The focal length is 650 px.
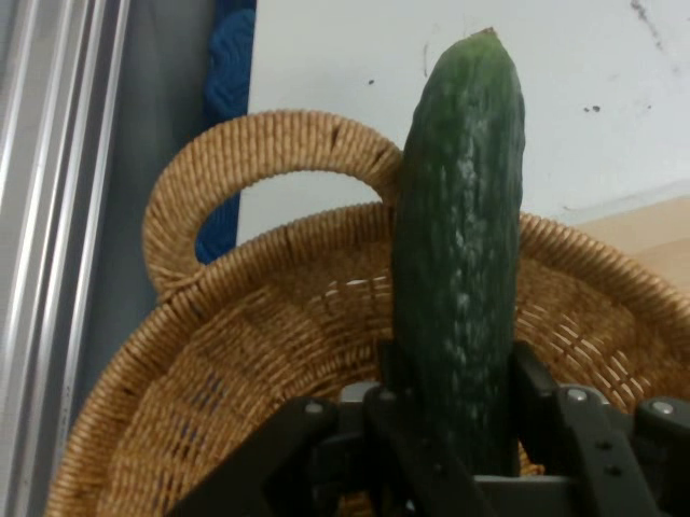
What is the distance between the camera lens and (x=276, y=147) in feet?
0.700

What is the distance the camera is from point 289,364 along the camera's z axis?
0.302m

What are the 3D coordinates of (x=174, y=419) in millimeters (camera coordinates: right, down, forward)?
(-72, 68, 273)

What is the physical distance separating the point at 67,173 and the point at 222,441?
202 mm

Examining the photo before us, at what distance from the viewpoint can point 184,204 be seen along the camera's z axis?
0.220 meters

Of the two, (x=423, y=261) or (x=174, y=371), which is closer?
(x=423, y=261)

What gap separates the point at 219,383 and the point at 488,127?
178 mm

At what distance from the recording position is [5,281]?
0.360 meters

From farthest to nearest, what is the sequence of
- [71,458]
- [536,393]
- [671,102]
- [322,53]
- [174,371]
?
1. [322,53]
2. [671,102]
3. [174,371]
4. [71,458]
5. [536,393]

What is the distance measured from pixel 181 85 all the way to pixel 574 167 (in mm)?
413

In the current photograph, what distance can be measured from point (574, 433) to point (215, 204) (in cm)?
14.3

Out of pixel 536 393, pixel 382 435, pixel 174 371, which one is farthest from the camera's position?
pixel 174 371

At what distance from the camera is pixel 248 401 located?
11.72 inches

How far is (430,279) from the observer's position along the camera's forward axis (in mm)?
159

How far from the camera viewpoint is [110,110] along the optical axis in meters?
0.440

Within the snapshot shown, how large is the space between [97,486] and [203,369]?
5.9 centimetres

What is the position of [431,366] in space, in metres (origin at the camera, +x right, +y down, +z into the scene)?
(0.021, 0.026, 0.157)

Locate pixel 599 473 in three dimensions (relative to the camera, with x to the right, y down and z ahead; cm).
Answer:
(3.9, 3.3, 10.2)

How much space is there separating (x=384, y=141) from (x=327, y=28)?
19.0 centimetres

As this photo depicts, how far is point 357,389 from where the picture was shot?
0.489ft

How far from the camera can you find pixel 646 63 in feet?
1.127

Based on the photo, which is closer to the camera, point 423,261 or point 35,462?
point 423,261

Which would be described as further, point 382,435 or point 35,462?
point 35,462
